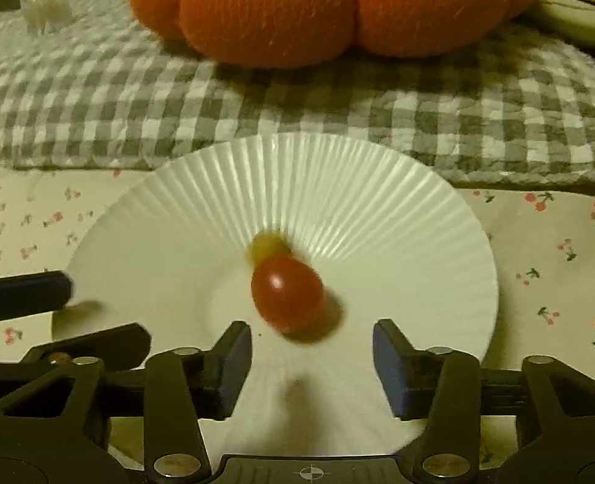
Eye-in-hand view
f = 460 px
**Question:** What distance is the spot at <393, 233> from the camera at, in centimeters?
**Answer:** 23.7 centimeters

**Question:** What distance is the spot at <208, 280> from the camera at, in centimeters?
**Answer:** 24.8 centimeters

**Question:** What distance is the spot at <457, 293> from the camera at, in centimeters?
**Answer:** 19.4 centimeters

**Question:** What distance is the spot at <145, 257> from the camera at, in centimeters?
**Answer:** 24.5 centimeters

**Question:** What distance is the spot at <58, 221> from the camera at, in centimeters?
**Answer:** 31.5 centimeters

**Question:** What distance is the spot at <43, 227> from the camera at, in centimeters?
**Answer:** 31.4 centimeters

